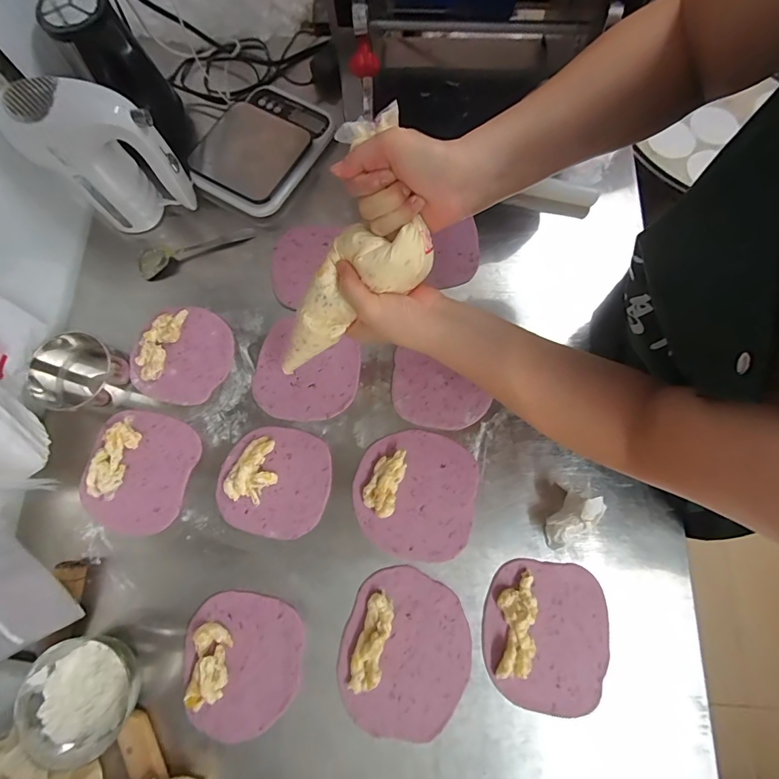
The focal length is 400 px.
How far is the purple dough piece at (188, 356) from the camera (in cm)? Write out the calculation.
Edges: (131, 357), (234, 356)
Real span ≈ 13.7 cm
Span in pixels = √((234 − 131)² + (357 − 356)²) = 103 px
Distance from the camera = focal length × real span ÷ span in pixels = 400 × 13.7 ÷ 103 = 53.2 cm
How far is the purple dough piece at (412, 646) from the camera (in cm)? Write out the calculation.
Edges: (404, 565), (405, 741)
Real span ≈ 19.3 cm
Span in pixels = √((405 − 404)² + (741 − 565)²) = 176 px
Distance from the camera = focal length × real span ÷ span in pixels = 400 × 19.3 ÷ 176 = 43.9 cm
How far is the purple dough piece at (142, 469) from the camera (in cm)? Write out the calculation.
Edges: (161, 413), (116, 533)
Real span ≈ 15.6 cm
Span in pixels = √((161 − 116)² + (533 − 413)²) = 128 px
Distance from the camera = focal length × real span ÷ span in pixels = 400 × 15.6 ÷ 128 = 48.8 cm
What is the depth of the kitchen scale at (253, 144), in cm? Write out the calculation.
Edges: (298, 97), (220, 200)
Real span ≈ 19.2 cm
Span in pixels = √((298 − 220)² + (200 − 97)²) = 129 px
Distance from the camera = focal length × real span ÷ span in pixels = 400 × 19.2 ÷ 129 = 59.5 cm
